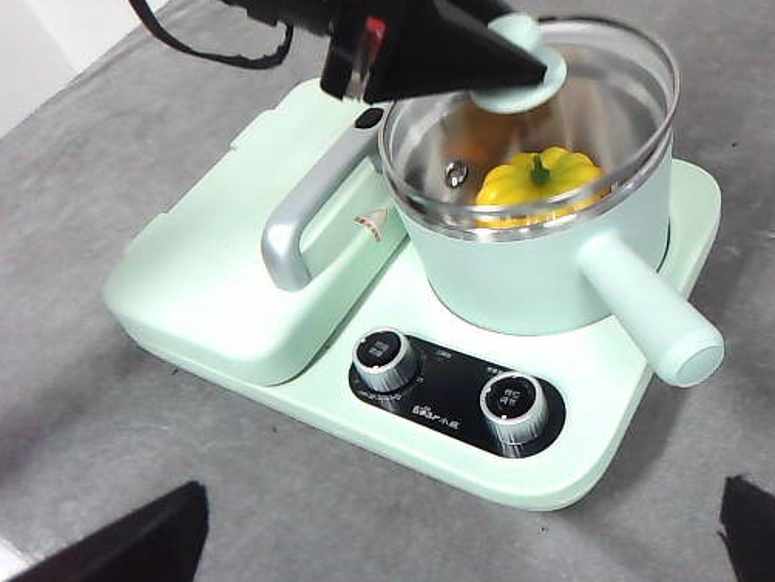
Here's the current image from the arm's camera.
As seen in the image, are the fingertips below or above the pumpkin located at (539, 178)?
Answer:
The fingertips appear below the pumpkin located at (539, 178) in the image.
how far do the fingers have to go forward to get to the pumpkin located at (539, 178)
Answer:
11.5 inches.
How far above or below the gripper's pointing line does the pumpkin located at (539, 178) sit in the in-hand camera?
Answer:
Target offset 0.5 inches up.
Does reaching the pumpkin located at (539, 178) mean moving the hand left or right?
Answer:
Right!
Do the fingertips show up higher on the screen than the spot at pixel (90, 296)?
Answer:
No.
